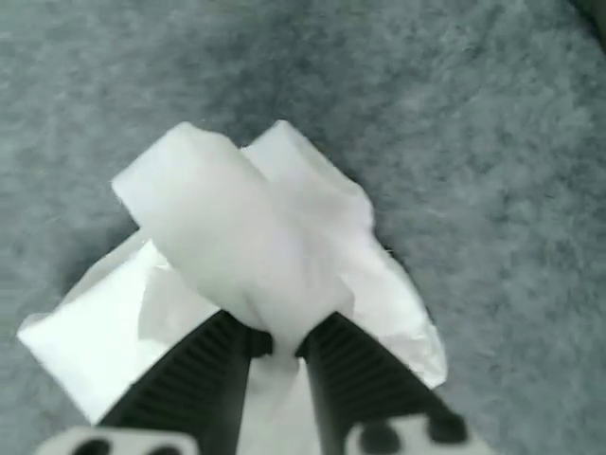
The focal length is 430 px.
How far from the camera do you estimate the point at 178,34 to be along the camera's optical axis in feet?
0.622

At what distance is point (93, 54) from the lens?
0.626ft

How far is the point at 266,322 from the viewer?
0.398 feet

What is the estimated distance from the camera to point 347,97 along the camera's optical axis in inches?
7.47

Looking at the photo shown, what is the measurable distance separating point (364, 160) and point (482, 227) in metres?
0.061

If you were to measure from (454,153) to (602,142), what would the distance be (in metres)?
0.065

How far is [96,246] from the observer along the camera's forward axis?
19.7 cm

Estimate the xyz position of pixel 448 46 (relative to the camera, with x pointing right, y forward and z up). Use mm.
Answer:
(64, 187, 79)

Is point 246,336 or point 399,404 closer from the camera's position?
point 399,404

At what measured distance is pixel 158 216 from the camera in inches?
4.66

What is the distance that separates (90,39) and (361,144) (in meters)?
0.129

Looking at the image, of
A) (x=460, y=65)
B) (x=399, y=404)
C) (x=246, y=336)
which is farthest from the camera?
(x=460, y=65)

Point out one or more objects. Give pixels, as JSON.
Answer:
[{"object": "white shirt", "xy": [238, 246]}]

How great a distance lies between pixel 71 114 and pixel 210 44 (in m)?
0.070

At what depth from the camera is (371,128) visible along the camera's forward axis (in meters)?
0.190

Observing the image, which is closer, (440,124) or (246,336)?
(246,336)

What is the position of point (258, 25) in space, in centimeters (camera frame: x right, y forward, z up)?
(-1.9, 18.9, 8.9)

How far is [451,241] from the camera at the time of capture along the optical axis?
0.193 m
